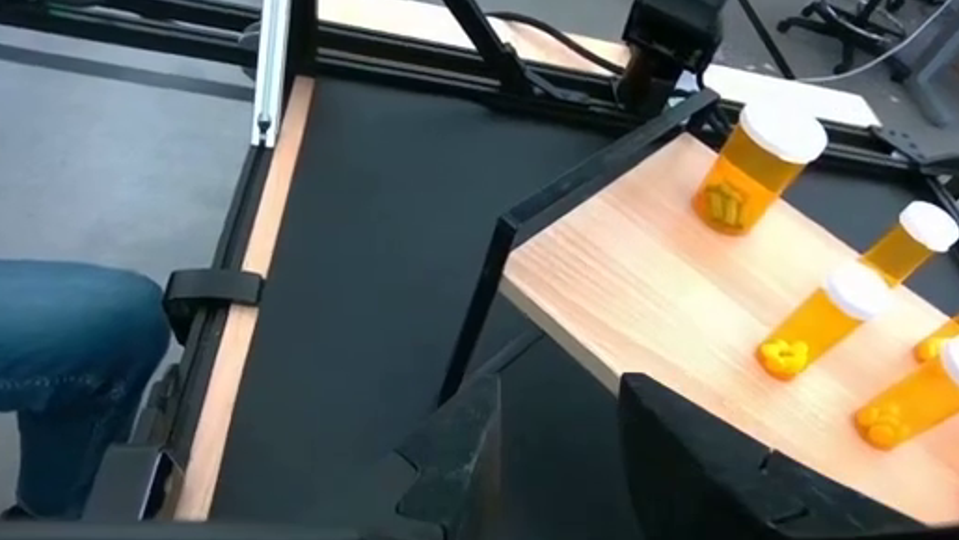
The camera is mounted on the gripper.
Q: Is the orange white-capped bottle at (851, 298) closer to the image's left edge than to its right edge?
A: no
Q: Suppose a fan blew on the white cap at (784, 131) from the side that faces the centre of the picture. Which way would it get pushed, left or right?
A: right
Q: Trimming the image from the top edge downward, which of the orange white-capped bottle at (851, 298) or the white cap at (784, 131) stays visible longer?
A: the orange white-capped bottle
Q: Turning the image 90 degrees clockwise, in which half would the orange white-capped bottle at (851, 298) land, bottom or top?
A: bottom
